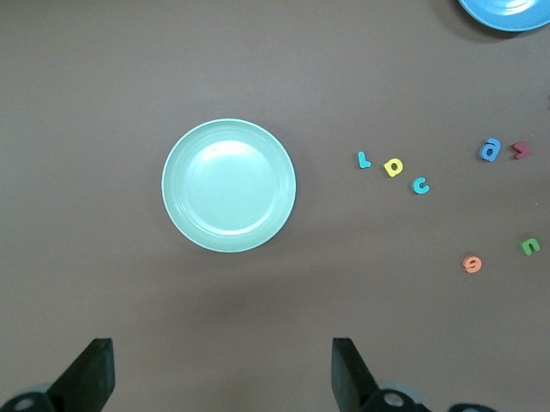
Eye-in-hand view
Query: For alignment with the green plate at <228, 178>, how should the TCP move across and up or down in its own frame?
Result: 0.019 m left, 0.069 m up.
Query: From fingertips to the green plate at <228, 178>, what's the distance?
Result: 0.411 m.
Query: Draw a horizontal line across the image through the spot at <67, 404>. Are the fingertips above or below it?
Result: Above.
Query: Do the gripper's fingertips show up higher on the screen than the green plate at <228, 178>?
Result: No.
